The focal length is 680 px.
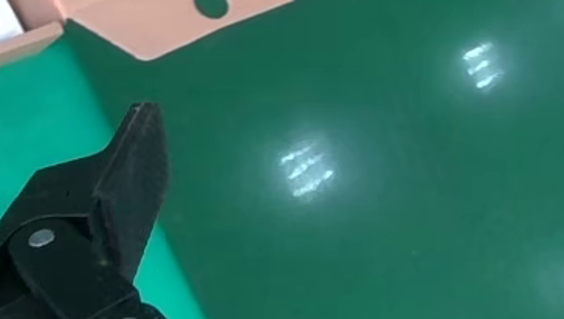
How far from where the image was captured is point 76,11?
0.403 metres

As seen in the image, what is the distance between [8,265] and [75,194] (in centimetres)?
1.6

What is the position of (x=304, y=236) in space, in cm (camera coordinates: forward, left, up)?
(53.4, -1.8, -5.8)

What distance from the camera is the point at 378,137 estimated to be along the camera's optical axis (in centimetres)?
59.4

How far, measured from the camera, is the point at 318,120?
0.558 meters

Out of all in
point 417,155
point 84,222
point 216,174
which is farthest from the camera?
point 417,155

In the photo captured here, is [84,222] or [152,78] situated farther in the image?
[152,78]

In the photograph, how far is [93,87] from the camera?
45.7 cm

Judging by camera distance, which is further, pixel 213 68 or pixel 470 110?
pixel 470 110

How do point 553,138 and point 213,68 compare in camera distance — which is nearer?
point 213,68

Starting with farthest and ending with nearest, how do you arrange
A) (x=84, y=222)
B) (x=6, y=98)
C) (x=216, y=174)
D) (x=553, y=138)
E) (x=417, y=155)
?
(x=553, y=138) → (x=417, y=155) → (x=216, y=174) → (x=6, y=98) → (x=84, y=222)

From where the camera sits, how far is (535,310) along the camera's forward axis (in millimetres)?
676

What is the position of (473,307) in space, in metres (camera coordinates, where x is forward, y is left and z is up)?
(0.628, -0.177, -0.135)

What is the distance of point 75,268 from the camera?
0.099 meters

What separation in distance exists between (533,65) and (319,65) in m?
0.325

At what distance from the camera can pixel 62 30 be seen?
40.5 centimetres

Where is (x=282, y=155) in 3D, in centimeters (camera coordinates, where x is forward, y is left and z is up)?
(53.3, -0.1, 0.4)

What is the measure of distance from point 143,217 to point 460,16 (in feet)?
2.049

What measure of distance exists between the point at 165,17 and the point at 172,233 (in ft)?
0.479

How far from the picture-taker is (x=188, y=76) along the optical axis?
1.626ft

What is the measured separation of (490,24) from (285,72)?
30.0 cm

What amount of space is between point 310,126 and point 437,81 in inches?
6.69

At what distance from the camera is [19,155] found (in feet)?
1.392
